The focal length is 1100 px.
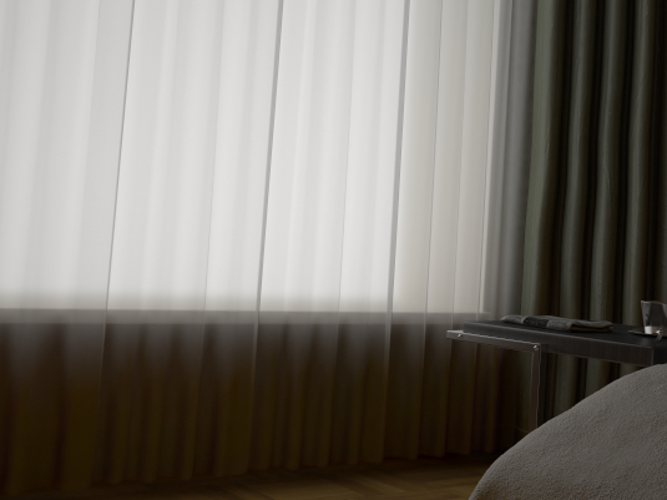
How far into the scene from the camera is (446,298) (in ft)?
11.3

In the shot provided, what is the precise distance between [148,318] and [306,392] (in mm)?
543

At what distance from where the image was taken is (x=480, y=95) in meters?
3.51

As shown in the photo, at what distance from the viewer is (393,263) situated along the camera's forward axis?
10.9 feet

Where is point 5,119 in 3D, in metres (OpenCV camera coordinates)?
(-0.78, -0.31, 2.61)

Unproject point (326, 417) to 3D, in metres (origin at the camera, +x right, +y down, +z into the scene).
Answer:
(-0.02, 0.48, 3.20)

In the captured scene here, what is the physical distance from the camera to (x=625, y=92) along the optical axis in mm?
3559

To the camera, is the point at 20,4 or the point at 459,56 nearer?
the point at 20,4

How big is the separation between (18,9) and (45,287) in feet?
2.23

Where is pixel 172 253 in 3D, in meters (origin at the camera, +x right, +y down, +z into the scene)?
(-0.42, 0.01, 2.90)

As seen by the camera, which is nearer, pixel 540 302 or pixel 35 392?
pixel 35 392

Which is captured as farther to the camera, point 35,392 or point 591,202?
point 591,202

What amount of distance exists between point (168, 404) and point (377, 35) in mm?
1225

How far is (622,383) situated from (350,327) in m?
1.34

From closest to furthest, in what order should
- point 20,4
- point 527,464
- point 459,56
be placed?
1. point 527,464
2. point 20,4
3. point 459,56

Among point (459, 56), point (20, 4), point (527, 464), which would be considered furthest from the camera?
point (459, 56)

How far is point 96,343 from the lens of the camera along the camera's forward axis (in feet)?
9.13

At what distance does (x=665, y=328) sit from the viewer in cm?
259

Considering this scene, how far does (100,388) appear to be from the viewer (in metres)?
2.82

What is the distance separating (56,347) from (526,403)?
5.12 ft

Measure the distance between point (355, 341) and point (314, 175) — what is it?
510 millimetres

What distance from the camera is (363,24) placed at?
3.26m

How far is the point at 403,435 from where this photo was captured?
11.2 ft
